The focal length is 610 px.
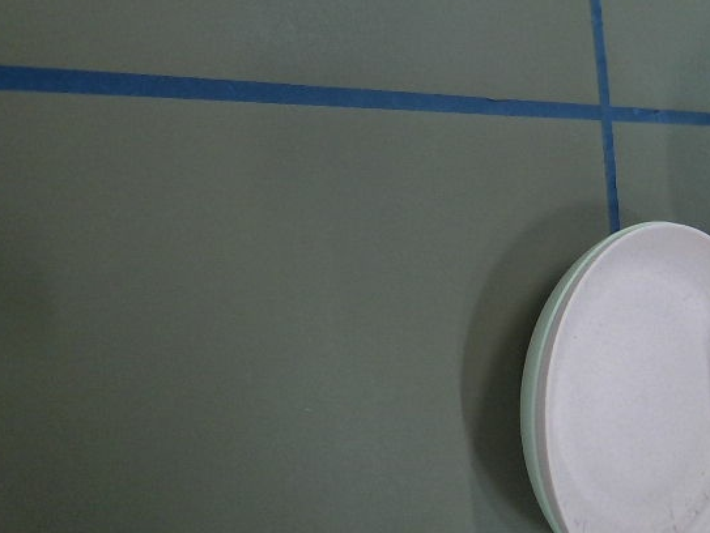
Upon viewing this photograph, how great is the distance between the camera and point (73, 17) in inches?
9.89

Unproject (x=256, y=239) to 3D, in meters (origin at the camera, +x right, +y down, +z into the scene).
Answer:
(-0.047, -0.013, 0.288)

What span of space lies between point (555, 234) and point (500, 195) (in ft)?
0.158

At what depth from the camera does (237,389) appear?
0.282m

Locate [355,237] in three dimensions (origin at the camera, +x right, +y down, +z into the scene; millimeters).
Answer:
(0, -15, 313)

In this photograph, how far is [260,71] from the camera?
0.951 feet

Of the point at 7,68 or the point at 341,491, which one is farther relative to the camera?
the point at 341,491

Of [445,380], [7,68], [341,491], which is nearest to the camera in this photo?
[7,68]

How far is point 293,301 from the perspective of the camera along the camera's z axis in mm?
296

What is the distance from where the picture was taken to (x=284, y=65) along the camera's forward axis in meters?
0.296

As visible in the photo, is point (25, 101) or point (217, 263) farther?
point (217, 263)

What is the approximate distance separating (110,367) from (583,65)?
13.17 inches

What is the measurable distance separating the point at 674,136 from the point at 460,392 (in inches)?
9.90

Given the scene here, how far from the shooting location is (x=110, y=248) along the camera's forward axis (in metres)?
0.257

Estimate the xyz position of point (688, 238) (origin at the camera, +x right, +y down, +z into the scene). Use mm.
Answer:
(211, -18, 389)

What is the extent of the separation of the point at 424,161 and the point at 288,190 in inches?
3.25

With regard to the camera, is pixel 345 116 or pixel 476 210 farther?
pixel 476 210

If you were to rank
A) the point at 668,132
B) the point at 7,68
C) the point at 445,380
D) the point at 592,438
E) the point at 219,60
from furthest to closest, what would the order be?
the point at 668,132
the point at 592,438
the point at 445,380
the point at 219,60
the point at 7,68

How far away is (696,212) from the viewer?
0.445 metres

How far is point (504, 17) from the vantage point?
14.28 inches

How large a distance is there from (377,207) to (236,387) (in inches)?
4.57

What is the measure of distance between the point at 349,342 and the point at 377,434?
0.050 m

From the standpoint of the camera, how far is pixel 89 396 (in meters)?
0.252
